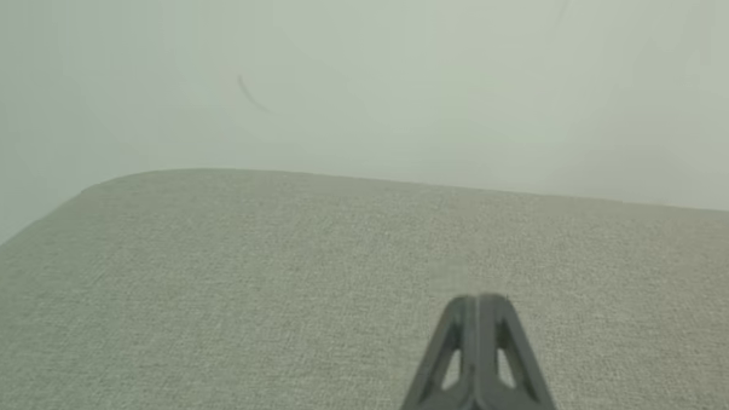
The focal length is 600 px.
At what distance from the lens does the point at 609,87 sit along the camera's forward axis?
1.860 ft

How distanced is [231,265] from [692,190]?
0.493 meters

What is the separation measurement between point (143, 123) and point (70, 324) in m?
0.393

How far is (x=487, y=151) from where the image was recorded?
617 mm

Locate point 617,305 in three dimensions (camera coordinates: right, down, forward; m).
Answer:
(0.136, 0.055, 0.301)

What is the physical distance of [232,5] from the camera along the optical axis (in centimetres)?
60.4

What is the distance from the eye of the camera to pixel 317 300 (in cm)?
31.9

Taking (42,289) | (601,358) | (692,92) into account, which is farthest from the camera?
(692,92)

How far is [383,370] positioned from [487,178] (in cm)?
39.5

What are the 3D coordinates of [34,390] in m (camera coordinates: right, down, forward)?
(-0.148, 0.084, 0.282)

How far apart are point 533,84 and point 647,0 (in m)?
0.129

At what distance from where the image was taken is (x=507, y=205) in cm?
42.1

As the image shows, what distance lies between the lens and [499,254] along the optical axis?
0.353m

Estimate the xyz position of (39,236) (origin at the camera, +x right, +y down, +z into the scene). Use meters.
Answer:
(-0.211, 0.022, 0.418)

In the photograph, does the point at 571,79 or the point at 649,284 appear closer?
the point at 649,284

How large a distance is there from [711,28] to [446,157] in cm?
28.8

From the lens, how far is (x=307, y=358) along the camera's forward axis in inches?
11.01

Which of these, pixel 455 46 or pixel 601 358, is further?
pixel 455 46

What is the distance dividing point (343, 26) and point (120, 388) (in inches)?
16.39

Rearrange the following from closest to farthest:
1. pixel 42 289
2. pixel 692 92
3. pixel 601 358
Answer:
pixel 601 358 → pixel 42 289 → pixel 692 92

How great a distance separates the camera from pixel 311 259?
14.10 inches

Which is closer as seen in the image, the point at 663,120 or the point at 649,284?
the point at 649,284

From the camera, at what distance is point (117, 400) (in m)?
0.269
